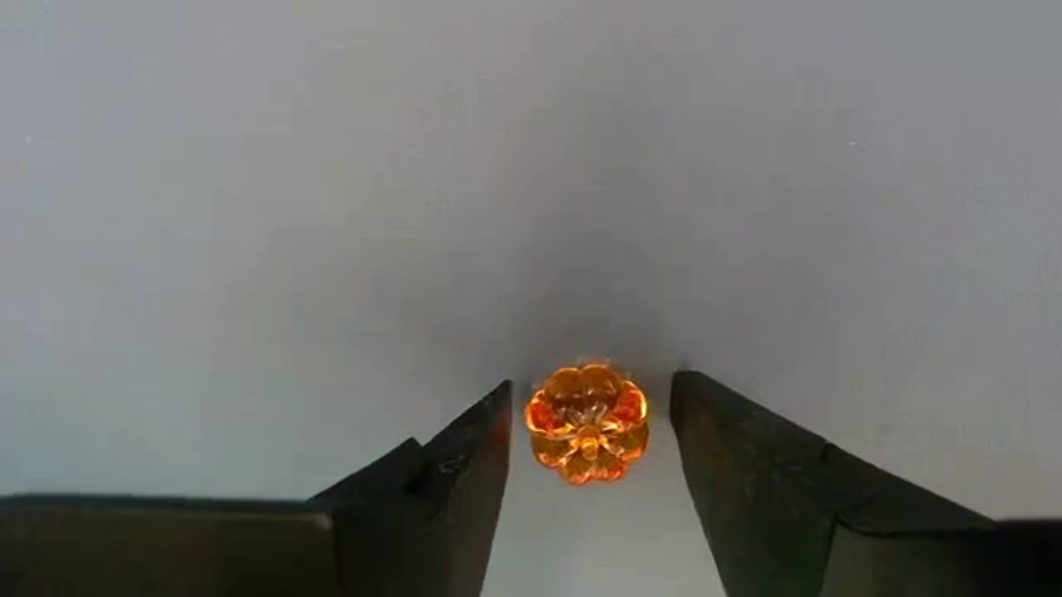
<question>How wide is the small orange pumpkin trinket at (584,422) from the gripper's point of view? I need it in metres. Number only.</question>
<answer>0.021</answer>
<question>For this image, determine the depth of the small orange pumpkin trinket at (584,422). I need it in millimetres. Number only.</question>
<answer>93</answer>
